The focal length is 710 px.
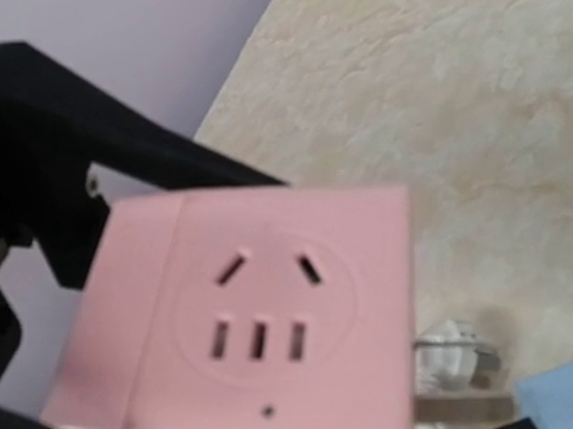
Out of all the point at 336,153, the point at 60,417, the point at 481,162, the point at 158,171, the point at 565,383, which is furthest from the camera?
the point at 336,153

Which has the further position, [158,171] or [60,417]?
[158,171]

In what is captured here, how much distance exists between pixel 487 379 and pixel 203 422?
0.863 ft

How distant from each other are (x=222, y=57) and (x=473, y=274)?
1.477 ft

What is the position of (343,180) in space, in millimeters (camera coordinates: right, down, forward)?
(39, -23, 494)

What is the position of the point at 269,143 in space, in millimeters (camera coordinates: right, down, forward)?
(-14, -59, 588)

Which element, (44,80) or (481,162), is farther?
(481,162)

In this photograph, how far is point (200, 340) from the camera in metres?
0.109

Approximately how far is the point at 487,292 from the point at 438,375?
6.5 cm

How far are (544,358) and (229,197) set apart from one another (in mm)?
242

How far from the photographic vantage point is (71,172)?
166mm

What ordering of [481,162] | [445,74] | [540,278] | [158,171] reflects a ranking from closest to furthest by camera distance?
[158,171] < [540,278] < [481,162] < [445,74]

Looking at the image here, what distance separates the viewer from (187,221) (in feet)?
0.411

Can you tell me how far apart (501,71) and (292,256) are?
1.172 ft

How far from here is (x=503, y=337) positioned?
341mm

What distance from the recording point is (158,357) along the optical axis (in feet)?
0.353

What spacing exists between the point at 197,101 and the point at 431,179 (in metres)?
0.362

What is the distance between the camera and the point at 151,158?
5.57 inches

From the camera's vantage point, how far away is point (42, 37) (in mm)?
635

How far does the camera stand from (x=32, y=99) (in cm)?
14.7

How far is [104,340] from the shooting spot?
0.365ft

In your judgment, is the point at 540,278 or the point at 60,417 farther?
the point at 540,278

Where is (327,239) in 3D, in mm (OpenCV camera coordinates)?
(7, 4, 118)
